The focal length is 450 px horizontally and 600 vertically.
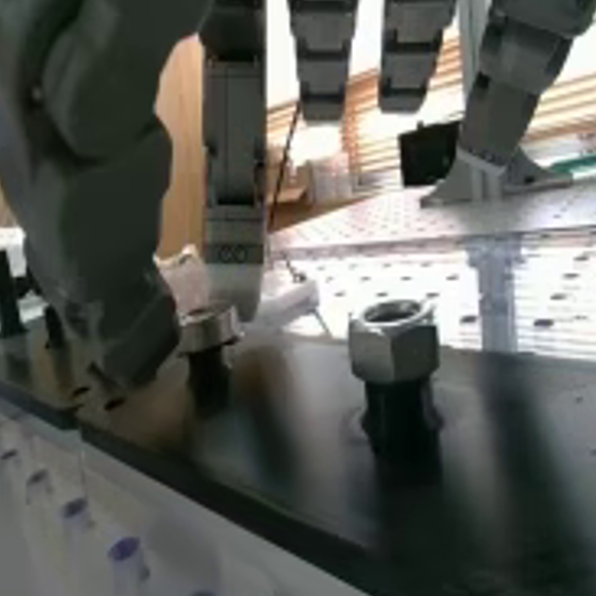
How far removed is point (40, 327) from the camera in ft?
0.910

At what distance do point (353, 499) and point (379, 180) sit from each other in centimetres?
292.9

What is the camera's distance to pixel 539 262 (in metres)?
0.210

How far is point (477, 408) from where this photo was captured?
98mm

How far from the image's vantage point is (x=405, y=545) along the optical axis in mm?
68

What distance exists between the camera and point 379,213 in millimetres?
530

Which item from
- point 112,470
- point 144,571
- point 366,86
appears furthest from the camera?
point 366,86

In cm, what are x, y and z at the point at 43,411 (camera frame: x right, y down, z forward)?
(-8.9, 3.0, 15.6)

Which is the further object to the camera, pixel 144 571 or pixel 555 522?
pixel 144 571

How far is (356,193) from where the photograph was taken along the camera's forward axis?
302.7 cm

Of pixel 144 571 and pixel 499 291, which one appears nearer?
pixel 144 571

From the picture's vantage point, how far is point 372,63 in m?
2.814

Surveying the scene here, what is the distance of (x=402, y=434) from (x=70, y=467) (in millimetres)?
94

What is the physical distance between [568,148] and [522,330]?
7.290 ft

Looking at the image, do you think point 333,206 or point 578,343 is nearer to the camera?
point 578,343

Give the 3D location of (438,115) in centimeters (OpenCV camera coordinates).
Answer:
(82.6, -81.2, 260.9)

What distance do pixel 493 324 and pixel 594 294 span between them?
0.128ft

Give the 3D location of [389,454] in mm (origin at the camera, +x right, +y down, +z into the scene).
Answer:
(18, 23, 90)

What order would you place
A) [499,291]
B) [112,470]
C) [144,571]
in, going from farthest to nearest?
[499,291] → [112,470] → [144,571]

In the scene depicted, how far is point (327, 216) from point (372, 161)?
2402 millimetres

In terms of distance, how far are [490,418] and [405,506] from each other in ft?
0.097

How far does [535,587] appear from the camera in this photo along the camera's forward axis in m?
0.058

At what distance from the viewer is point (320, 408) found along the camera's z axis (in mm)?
112
